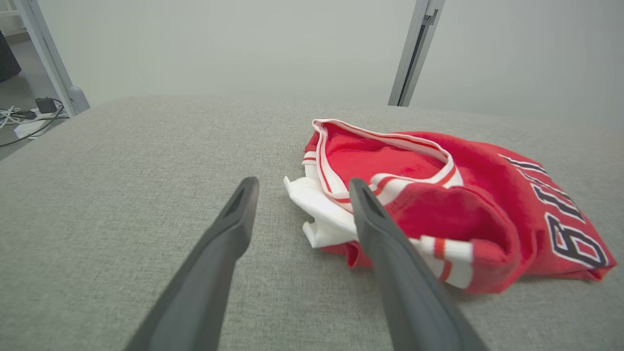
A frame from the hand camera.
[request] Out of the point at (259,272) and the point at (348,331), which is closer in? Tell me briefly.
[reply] That would be the point at (348,331).
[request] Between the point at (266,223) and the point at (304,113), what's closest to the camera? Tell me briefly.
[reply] The point at (266,223), it seems.
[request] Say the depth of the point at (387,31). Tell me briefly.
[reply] 607 mm from the camera.
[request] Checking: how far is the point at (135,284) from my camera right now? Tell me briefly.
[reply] Depth: 144 mm.
